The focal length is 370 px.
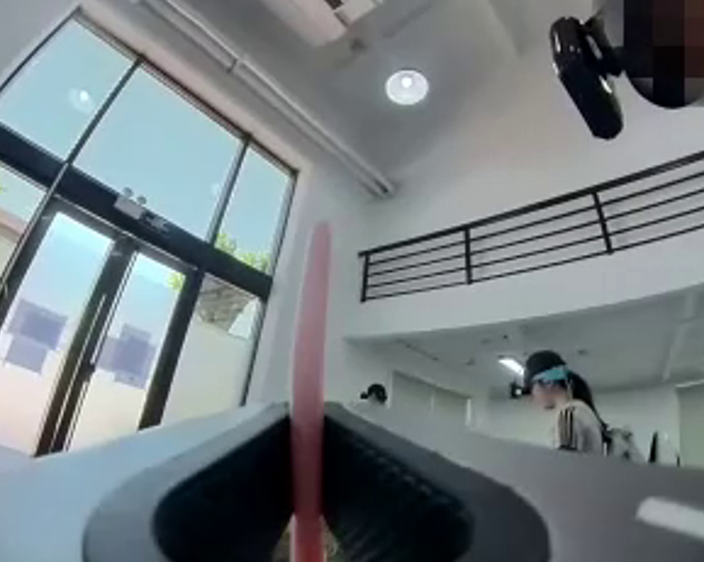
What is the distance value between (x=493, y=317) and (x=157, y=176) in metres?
3.765

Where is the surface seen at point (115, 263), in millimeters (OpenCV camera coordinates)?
(-2113, -106, 2911)

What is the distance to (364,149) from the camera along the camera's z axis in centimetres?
563.3

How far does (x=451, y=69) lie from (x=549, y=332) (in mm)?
3827

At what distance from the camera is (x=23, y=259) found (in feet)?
7.355

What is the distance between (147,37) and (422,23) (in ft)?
11.317

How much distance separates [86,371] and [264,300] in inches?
81.61

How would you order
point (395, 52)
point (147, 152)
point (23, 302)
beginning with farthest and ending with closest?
point (395, 52) > point (147, 152) > point (23, 302)

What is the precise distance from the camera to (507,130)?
4.478m

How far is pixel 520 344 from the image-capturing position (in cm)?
493.5

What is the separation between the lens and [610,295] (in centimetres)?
306.6

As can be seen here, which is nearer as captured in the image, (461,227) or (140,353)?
(140,353)

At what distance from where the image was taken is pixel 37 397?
226.7 centimetres

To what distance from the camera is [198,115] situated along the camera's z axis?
12.594ft

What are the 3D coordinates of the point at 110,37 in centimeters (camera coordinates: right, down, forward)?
(-256.5, -257.9, 290.1)

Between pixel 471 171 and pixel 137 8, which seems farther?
pixel 471 171

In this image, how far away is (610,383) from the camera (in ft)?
20.153

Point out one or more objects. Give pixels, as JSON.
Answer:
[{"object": "straw", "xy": [310, 439]}]
